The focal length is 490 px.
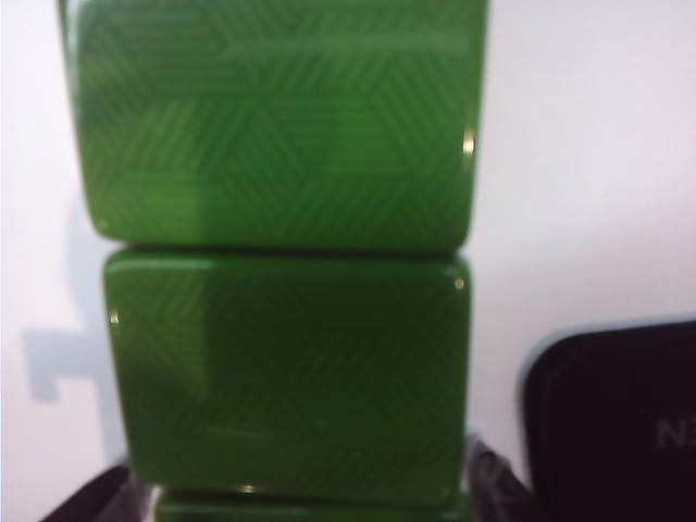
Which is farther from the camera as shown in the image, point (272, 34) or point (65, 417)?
point (65, 417)

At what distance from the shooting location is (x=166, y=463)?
2.54 inches

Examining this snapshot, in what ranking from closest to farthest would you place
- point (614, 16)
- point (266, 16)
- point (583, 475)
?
point (266, 16) < point (614, 16) < point (583, 475)

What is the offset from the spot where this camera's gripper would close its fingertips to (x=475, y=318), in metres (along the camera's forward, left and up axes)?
(0.007, -0.034, 0.026)

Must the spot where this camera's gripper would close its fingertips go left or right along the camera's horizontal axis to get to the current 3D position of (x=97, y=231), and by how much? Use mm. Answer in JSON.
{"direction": "left", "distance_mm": 21}

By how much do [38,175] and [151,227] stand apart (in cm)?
6.5

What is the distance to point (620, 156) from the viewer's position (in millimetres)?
90

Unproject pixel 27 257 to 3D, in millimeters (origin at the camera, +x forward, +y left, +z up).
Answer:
(108, 71, 1)

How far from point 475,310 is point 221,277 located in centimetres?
6.0

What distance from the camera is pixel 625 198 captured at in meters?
0.09

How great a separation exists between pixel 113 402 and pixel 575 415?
0.336ft

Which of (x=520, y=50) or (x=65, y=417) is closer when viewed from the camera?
(x=520, y=50)

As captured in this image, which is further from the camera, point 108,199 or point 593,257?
point 593,257

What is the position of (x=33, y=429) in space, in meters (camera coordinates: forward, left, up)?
(0.120, 0.079, -0.041)

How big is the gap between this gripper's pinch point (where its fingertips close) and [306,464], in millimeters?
35

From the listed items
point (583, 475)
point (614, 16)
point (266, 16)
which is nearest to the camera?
point (266, 16)

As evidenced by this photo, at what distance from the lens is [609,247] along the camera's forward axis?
9.5cm

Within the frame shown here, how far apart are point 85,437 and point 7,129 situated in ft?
0.24

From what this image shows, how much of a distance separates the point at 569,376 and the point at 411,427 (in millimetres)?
53

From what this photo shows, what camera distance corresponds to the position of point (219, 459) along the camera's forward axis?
0.06 meters

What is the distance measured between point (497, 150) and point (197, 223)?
0.06 metres

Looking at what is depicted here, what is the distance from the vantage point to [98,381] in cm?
11.5

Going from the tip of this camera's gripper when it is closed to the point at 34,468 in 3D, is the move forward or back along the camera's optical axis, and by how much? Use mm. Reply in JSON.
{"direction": "forward", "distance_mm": 29}

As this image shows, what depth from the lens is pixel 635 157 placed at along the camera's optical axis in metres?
0.09

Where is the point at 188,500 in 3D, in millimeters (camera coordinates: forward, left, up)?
(66, 22, -32)

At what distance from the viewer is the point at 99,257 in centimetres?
10.6

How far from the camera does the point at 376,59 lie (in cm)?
4.8
